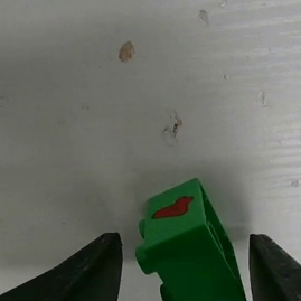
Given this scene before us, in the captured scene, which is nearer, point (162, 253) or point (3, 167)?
point (162, 253)

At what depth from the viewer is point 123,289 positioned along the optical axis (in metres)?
0.16

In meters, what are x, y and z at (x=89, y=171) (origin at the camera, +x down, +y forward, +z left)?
(0.007, 0.146, 0.020)

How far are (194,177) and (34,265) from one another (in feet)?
0.22

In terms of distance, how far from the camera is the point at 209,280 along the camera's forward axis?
0.12 m

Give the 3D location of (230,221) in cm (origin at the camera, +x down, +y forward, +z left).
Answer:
(2.5, 15.0, -2.8)

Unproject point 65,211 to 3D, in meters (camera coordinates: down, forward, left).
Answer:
(0.021, 0.151, 0.029)

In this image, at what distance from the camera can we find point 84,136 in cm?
14.2

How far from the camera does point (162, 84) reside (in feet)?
0.44

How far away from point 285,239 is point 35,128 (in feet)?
0.31

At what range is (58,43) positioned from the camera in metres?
0.13

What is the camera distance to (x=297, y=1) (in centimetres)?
12.6

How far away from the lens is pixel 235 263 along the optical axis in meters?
0.14

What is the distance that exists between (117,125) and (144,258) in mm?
43

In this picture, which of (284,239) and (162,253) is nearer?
(162,253)

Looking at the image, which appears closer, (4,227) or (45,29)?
(45,29)

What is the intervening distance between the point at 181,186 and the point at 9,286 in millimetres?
75

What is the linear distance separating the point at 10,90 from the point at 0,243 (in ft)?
0.18

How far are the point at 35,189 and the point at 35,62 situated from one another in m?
0.04

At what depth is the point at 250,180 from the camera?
5.71 inches

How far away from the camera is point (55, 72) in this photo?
0.14 meters
